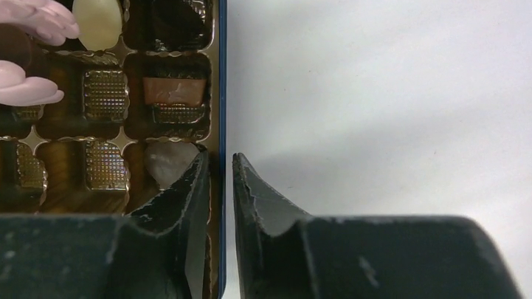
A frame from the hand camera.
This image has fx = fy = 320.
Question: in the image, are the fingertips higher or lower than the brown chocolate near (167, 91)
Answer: In the image, the fingertips appear lower than the brown chocolate near (167, 91).

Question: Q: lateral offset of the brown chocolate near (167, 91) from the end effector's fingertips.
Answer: From here, 3.0 cm to the left.

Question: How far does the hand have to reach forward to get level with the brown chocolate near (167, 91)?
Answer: 4.4 cm from the fingertips.

